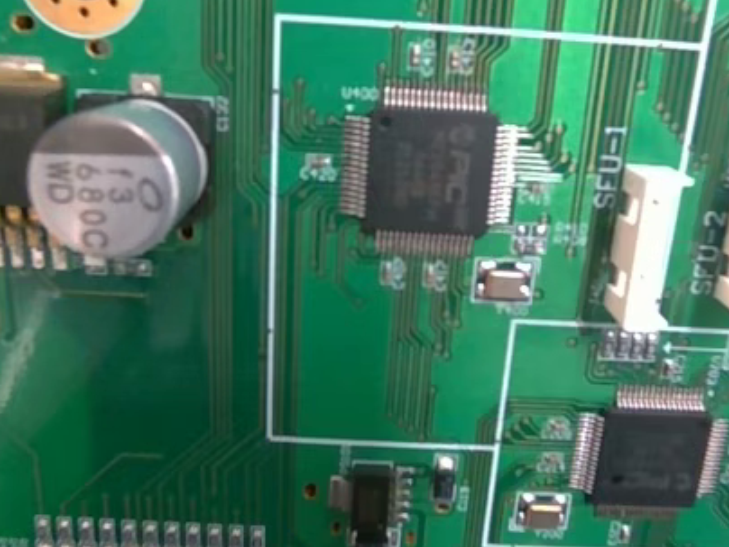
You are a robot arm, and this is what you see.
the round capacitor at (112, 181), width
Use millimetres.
12 mm
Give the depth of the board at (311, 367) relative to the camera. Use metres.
0.061 m
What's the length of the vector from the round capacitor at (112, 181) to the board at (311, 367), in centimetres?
2.4 cm
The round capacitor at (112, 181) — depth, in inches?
1.8 in
